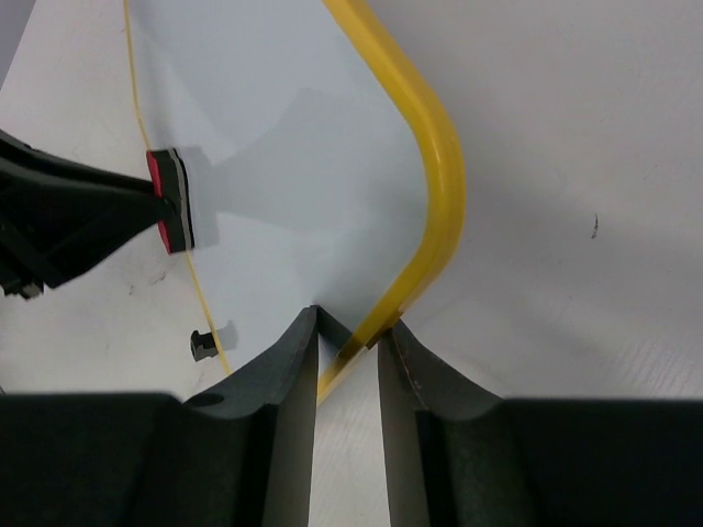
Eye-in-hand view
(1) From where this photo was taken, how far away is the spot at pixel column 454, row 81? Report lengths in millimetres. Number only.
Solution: 290
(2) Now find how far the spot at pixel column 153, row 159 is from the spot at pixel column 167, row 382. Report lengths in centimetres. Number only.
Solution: 20.0
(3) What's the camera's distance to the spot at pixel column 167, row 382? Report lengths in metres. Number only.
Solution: 0.375
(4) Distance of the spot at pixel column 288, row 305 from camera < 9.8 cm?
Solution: nope
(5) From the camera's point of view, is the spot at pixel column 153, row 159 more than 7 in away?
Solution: yep
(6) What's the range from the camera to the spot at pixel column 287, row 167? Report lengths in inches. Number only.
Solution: 5.7
